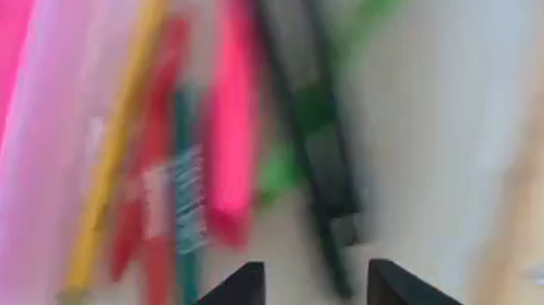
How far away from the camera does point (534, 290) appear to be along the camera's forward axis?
179 millimetres

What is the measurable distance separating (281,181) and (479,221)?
79 millimetres

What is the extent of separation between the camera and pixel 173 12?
15.9cm

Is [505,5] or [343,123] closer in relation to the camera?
[343,123]

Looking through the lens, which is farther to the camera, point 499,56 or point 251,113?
point 499,56

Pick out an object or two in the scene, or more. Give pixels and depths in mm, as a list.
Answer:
- dark pen (334,153): 149 mm
- pink pen (230,104): 153 mm
- yellow pencil (114,133): 150 mm

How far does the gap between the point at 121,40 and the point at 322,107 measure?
67 mm

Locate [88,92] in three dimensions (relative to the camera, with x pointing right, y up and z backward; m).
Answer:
(-0.057, 0.018, -0.155)

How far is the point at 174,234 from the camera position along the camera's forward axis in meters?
0.15

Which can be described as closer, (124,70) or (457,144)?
(124,70)

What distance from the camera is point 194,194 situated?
0.506ft

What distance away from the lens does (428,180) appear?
174 mm

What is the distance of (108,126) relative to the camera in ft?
0.50

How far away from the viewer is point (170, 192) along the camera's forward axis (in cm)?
15.4

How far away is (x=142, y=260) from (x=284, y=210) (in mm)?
49

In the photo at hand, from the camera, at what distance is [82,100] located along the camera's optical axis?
0.506ft

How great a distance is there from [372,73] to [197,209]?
0.08 metres

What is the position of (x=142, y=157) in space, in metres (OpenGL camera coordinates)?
(-0.040, -0.002, -0.154)
